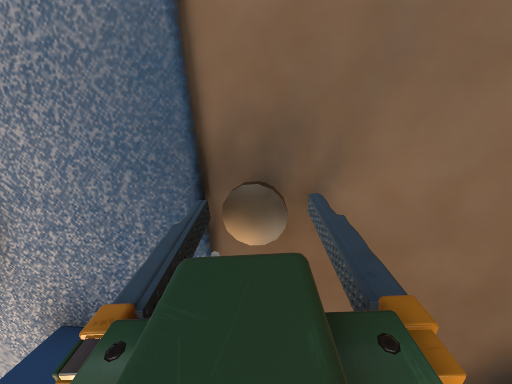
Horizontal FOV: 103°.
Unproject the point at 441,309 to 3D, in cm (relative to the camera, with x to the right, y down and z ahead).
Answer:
(17.1, 10.8, 18.9)

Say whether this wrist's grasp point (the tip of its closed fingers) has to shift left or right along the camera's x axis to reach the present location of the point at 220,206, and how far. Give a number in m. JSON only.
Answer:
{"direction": "left", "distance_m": 0.034}

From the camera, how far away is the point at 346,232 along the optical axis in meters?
0.108

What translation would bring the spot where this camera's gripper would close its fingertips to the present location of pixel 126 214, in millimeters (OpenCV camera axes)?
(-120, 9, 19)

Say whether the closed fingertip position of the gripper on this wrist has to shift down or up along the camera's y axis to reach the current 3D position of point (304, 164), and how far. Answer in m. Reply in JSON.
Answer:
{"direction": "up", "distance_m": 0.034}

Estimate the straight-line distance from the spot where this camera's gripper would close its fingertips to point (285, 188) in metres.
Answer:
0.029

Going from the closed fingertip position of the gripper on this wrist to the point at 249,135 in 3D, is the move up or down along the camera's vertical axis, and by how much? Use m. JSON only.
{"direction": "up", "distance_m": 0.058}

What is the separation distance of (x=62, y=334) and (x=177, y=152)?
25.2 cm

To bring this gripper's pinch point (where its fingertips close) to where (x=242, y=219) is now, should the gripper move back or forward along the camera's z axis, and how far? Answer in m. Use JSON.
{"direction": "back", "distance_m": 0.035}

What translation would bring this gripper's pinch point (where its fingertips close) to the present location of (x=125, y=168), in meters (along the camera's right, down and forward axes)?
(-0.113, -0.032, 0.006)

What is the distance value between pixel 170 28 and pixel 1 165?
0.204m

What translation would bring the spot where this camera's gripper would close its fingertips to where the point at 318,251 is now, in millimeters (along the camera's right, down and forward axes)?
(56, 43, 20)

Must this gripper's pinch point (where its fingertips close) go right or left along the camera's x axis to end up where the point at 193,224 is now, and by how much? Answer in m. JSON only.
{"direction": "left", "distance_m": 0.042}

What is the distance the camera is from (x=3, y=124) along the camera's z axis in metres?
0.178

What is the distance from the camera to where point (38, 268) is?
0.726ft

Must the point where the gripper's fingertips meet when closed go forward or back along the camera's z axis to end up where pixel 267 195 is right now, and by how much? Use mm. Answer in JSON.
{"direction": "back", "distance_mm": 40}

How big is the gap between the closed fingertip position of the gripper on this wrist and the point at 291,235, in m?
0.046

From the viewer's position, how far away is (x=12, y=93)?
0.169m

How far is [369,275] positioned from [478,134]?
0.498ft

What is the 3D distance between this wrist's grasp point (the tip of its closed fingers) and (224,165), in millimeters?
46
